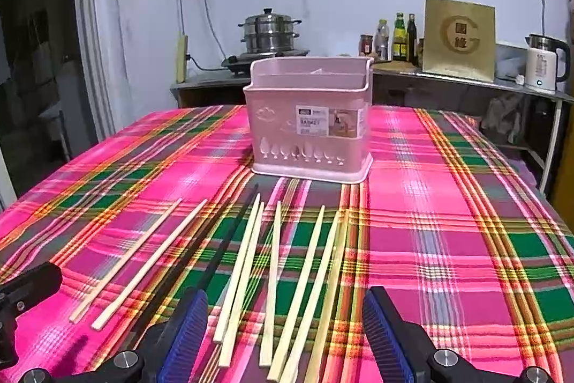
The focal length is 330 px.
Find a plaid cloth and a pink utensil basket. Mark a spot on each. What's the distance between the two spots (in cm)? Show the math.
Plaid cloth: at (470, 253), depth ≈ 25.3 cm
Pink utensil basket: at (307, 106), depth ≈ 35.4 cm
Gap in the image plane ≈ 20.6 cm
Depth gap = 35.4 - 25.3 = 10.1 cm
Distance = √(gap in the image plane² + depth gap²) = √(20.6² + 10.1²) = 22.9 cm
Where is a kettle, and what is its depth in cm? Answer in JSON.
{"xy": [542, 60], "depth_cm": 88.8}
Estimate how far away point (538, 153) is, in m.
1.198
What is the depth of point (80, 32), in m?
1.094
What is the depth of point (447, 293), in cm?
21.9
